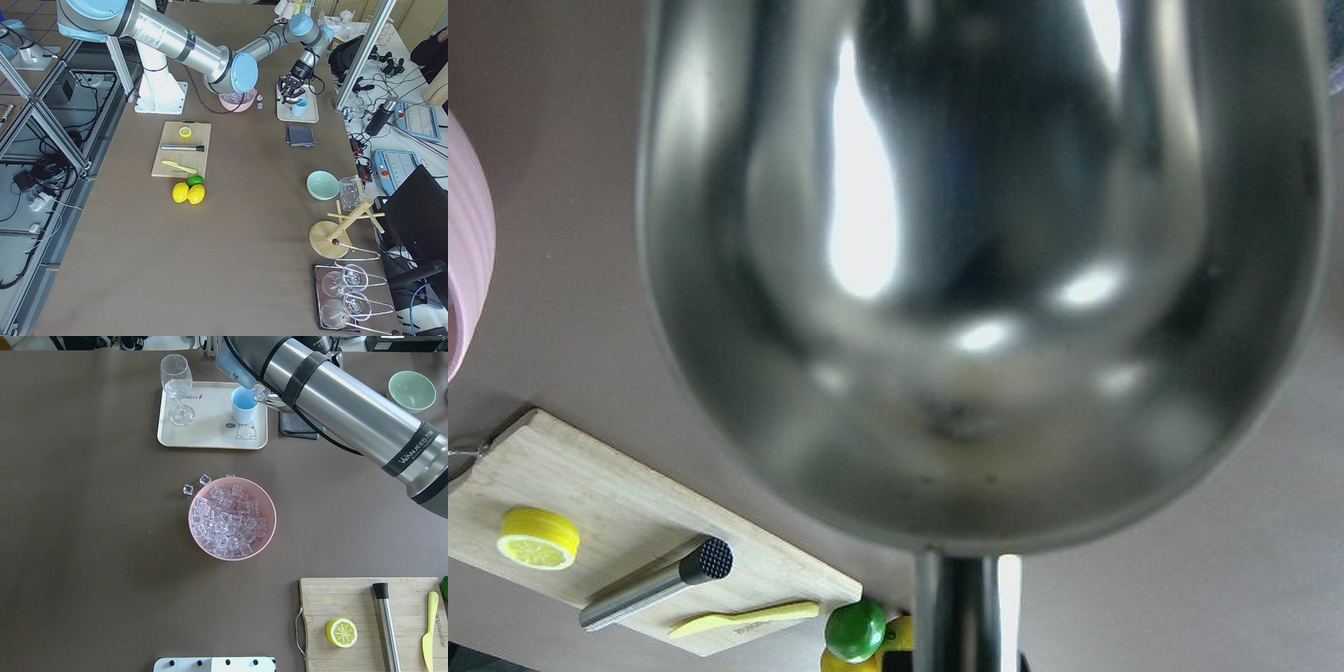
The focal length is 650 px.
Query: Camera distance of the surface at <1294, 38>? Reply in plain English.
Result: The range from the camera to the surface at <1294, 38> is 19.5 centimetres.
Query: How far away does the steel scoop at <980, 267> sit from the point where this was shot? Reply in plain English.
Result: The distance from the camera to the steel scoop at <980, 267> is 13.8 centimetres.
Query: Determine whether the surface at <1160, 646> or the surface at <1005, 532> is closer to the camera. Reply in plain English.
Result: From the camera's viewpoint, the closer of the surface at <1160, 646> and the surface at <1005, 532> is the surface at <1005, 532>.
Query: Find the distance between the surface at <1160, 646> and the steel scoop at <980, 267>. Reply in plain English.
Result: As the crow flies, the surface at <1160, 646> to the steel scoop at <980, 267> is 69.8 centimetres.
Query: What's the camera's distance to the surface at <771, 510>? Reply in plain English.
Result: The distance between the lens and the surface at <771, 510> is 52.6 centimetres.
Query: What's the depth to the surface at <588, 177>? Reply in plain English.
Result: Measured from the camera, the surface at <588, 177> is 32.3 centimetres away.
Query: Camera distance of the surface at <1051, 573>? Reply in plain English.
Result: Measured from the camera, the surface at <1051, 573> is 58.1 centimetres away.
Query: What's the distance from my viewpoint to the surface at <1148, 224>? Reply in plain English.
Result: The depth of the surface at <1148, 224> is 14.6 centimetres.
